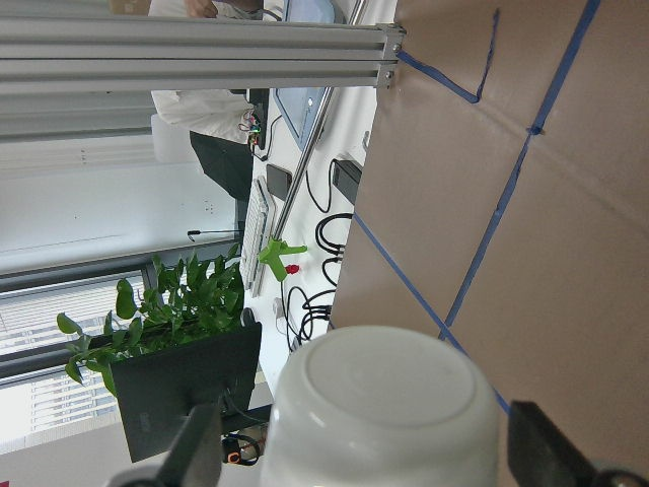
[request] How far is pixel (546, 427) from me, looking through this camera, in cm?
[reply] 12.6 centimeters
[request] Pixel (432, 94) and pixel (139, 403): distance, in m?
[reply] 0.896 meters
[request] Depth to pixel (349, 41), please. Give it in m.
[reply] 0.501 meters
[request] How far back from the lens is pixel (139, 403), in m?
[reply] 1.028 meters
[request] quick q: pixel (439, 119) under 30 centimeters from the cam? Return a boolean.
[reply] false
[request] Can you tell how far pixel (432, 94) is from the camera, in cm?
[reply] 50.6 centimeters
